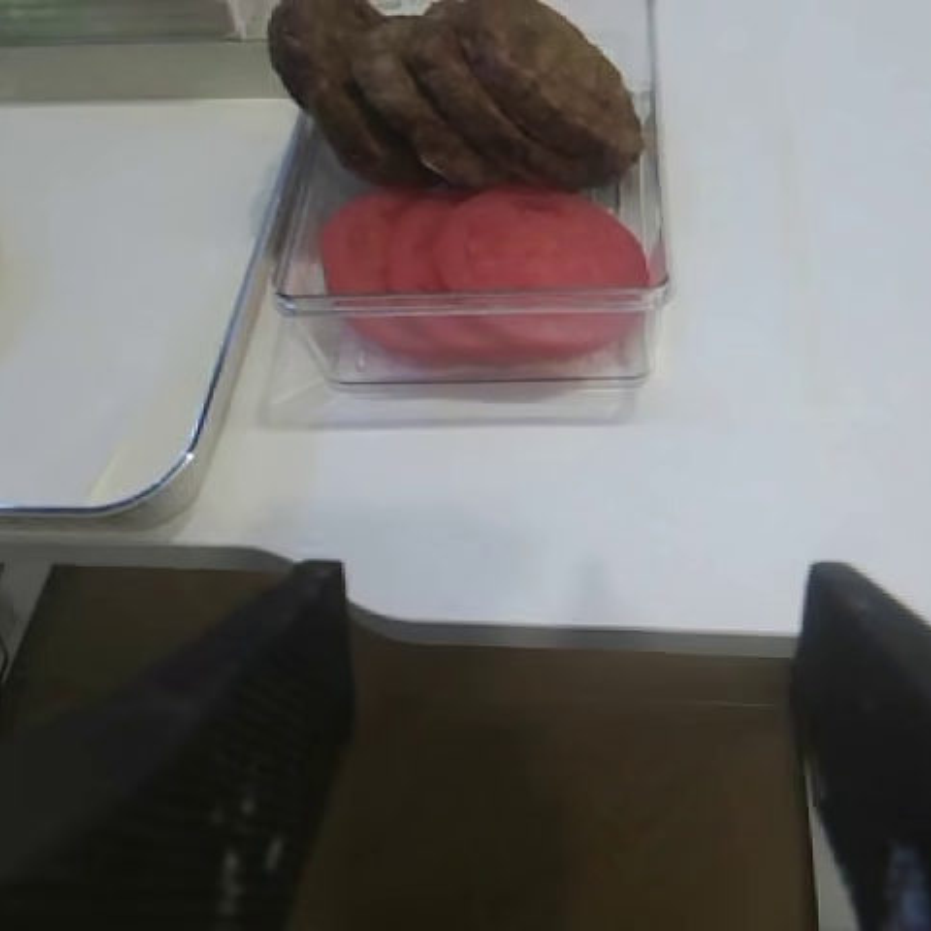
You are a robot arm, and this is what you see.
Query: fingers to the patties at column 460, row 82 how far
Result: Close to 279 mm.
